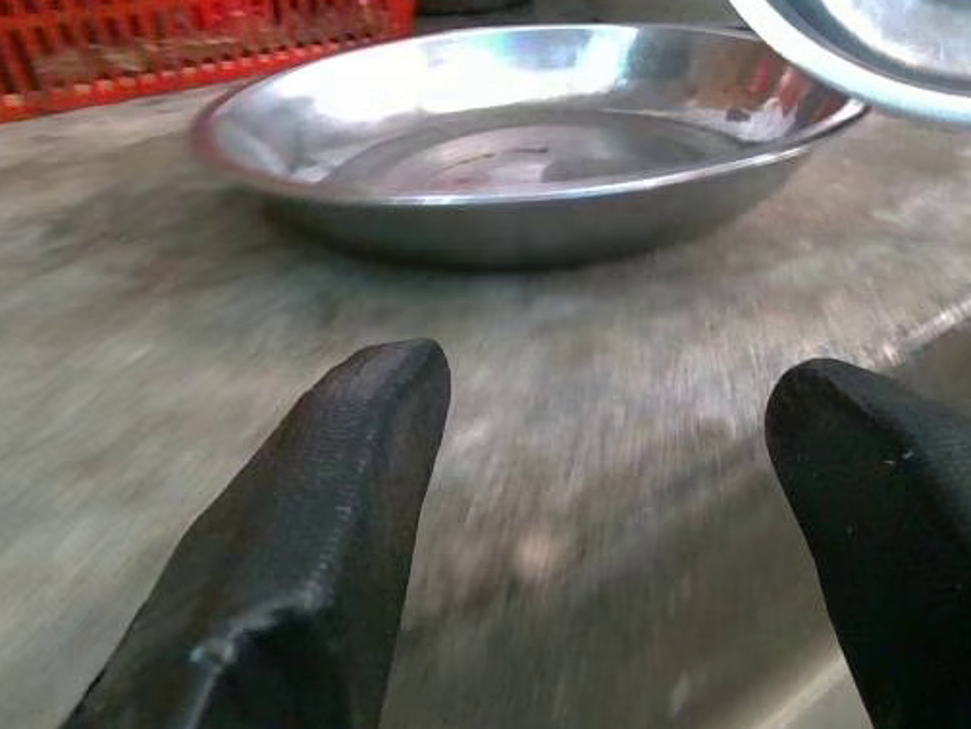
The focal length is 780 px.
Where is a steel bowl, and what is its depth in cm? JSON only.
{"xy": [501, 147], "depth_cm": 26.1}
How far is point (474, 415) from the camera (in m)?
0.138
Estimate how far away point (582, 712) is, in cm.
13.3
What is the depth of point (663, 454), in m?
0.129
